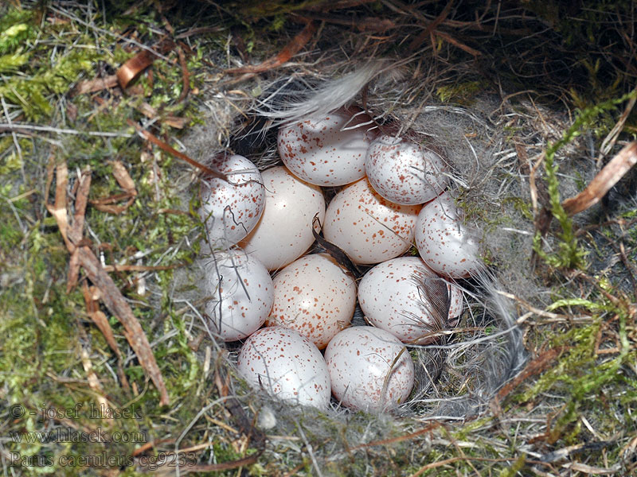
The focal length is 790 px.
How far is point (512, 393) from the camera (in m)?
0.115
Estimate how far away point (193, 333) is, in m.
0.114
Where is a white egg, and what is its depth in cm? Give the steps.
Location: (285, 219)
Edge pixels: (269, 269), (298, 179)
Size in pixels = √((298 - 269)² + (269 - 179)²) = 95 px
Physical size ≈ 1.7 cm
Depth = focal length × physical size / size in pixels = 790 × 1.7 / 95 = 14.1 cm
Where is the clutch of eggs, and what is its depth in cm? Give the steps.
Location: (318, 277)
Edge pixels: (311, 404), (359, 110)
Size in pixels = √((359 - 311)² + (404 - 110)²) = 298 px
Physical size ≈ 4.9 cm
Depth = focal length × physical size / size in pixels = 790 × 4.9 / 298 = 13.0 cm
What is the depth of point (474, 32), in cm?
12.0
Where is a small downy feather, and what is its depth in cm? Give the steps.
Location: (319, 96)
Edge pixels: (265, 117), (392, 66)
Size in pixels = √((392 - 265)² + (117 - 66)²) = 137 px
Physical size ≈ 2.1 cm
Depth = focal length × physical size / size in pixels = 790 × 2.1 / 137 = 12.1 cm
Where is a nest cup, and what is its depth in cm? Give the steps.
Location: (472, 188)
Edge pixels: (348, 73), (494, 394)
Size in pixels = √((494 - 348)² + (394 - 73)²) = 353 px
Physical size ≈ 5.6 cm
Depth = focal length × physical size / size in pixels = 790 × 5.6 / 353 = 12.5 cm
